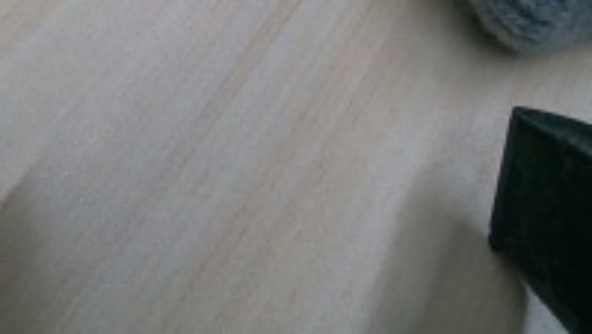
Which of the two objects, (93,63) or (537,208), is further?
(93,63)

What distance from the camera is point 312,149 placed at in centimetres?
11.4

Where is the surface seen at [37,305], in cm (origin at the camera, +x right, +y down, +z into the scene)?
(-4.0, 2.2, 9.6)

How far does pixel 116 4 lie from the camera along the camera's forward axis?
0.119 metres

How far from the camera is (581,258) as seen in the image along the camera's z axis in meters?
0.084

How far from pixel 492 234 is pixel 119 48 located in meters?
0.071

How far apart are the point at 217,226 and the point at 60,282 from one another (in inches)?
1.04

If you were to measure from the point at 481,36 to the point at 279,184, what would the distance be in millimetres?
50

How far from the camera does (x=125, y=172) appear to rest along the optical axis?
106mm

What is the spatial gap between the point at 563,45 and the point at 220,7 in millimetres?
65

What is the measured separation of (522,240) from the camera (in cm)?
9.3

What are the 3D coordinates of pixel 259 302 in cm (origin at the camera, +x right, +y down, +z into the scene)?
(-0.6, 2.1, 10.2)

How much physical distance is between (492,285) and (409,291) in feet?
0.044

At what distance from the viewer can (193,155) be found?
11.0 cm

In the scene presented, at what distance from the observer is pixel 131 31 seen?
0.117 m

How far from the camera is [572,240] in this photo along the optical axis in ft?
0.277

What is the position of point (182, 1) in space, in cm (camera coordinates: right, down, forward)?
(-2.2, -3.2, 12.1)

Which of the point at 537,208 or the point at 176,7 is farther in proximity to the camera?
the point at 176,7

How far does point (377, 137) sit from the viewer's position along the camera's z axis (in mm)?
117
